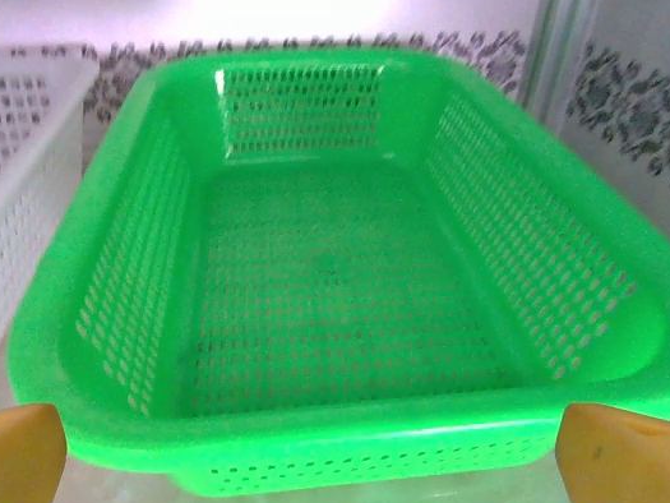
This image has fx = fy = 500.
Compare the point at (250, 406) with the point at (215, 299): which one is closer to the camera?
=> The point at (250, 406), I think.
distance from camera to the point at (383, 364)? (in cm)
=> That's 28.4 cm.
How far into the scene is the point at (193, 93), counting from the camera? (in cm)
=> 41.1 cm or so.
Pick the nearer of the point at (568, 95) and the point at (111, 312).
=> Looks like the point at (111, 312).
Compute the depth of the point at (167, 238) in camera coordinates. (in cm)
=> 32.1 cm, roughly.
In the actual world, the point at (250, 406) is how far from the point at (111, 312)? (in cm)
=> 8.7 cm or so.
